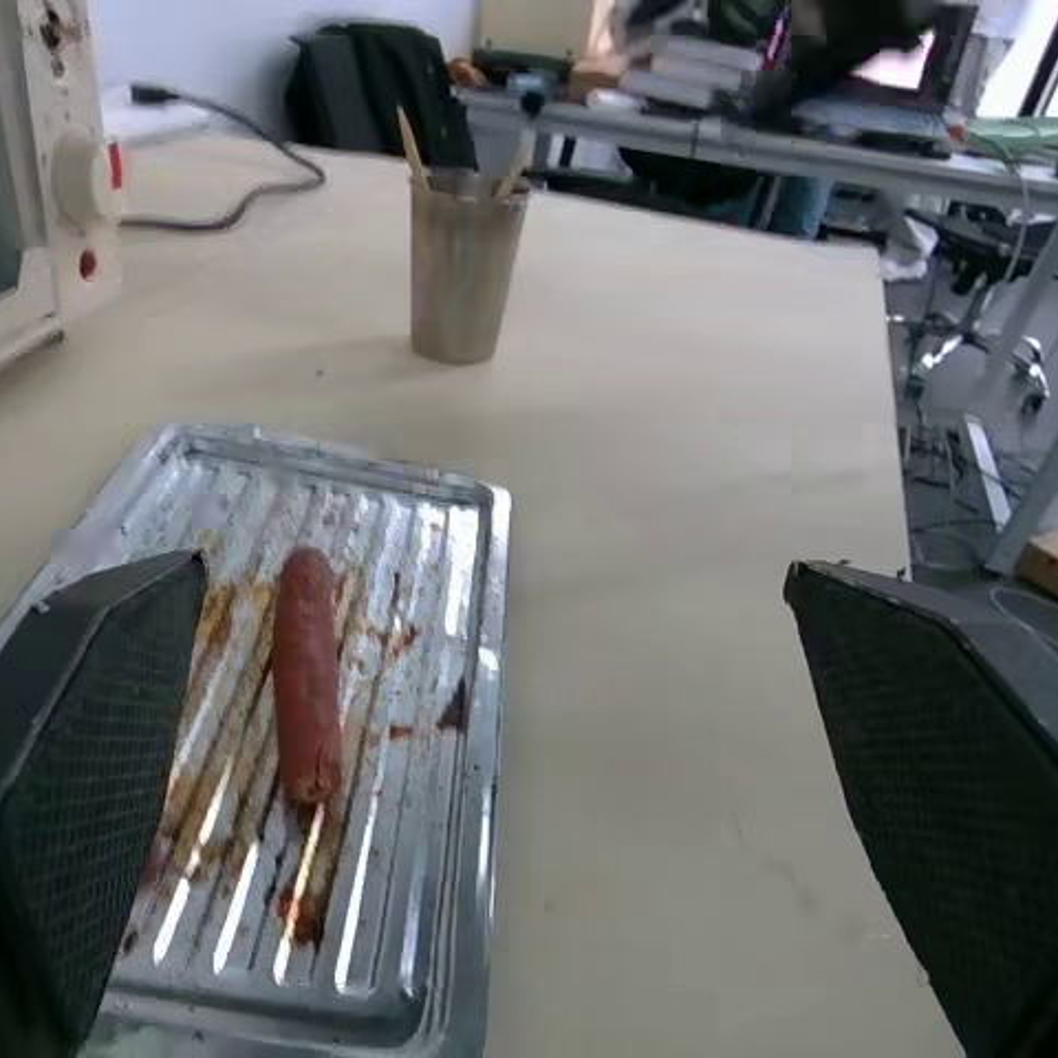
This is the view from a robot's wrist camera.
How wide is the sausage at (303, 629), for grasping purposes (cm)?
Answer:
1.7 centimetres
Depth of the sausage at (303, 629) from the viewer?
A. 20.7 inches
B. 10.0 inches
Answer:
B
